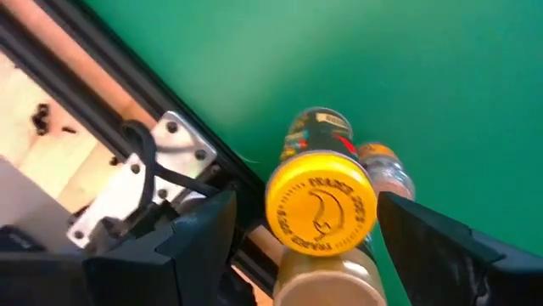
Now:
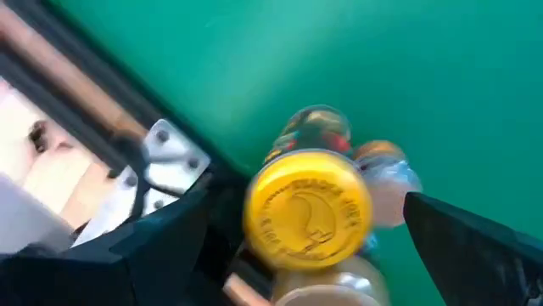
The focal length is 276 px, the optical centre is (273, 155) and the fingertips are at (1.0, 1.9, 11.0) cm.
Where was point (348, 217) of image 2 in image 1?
[354, 213]
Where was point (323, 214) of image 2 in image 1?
[332, 210]
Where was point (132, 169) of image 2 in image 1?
[139, 157]
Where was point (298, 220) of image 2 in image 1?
[310, 214]
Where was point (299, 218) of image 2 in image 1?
[311, 213]
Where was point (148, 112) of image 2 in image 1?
[157, 103]
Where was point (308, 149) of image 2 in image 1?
[320, 150]
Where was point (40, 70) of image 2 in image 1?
[46, 50]
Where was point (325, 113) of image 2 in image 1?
[330, 116]
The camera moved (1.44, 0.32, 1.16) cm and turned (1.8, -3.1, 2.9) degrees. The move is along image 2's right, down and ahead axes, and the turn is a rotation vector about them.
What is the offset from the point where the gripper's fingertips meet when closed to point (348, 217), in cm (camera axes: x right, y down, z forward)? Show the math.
Match in image 1: (354, 213)
Lens distortion: small
With the camera's turn undone = (354, 213) rotated by (-1.8, 3.1, -2.9) degrees = (374, 219)
Shift in x = 374 - 348 = 26 px
Pixels from centre = 374 - 273 = 101 px
Depth = (focal length * move right - pixels from centre * move ahead) / shift = (276 * 1.44 - 101 * 1.16) / 26 = (397.44 - 117.16) / 26 = 280.28 / 26 = 10.8 cm
Right of the camera = (x - centre x) * depth / focal length = (348 - 273) * 10.8 / 276 = 2.9 cm
Down from the camera = (y - centre y) * depth / focal length = (217 - 155) * 10.8 / 276 = 2.4 cm
Offset = (right, down, depth) - fingertips = (2.9, 2.4, 10.8) - (1.0, 1.9, 11.0) = (1.9, 0.5, -0.2) cm
Between the fingers? yes
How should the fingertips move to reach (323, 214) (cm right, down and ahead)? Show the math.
Match in image 1: (332, 210)
Lens distortion: small
With the camera's turn undone = (332, 210) rotated by (-1.8, 3.1, -2.9) degrees = (351, 216)
Shift in x = 351 - 323 = 28 px
Pixels from centre = 351 - 273 = 78 px
Depth = (focal length * move right - pixels from centre * move ahead) / shift = (276 * 1.44 - 78 * 1.16) / 28 = (397.44 - 90.48) / 28 = 306.96 / 28 = 11.0 cm
Right of the camera = (x - centre x) * depth / focal length = (323 - 273) * 11.0 / 276 = 2.0 cm
Down from the camera = (y - centre y) * depth / focal length = (214 - 155) * 11.0 / 276 = 2.4 cm
Offset = (right, down, depth) - fingertips = (2.0, 2.4, 11.0) - (1.0, 1.9, 11.0) = (1.0, 0.5, 0.0) cm
Between the fingers? yes
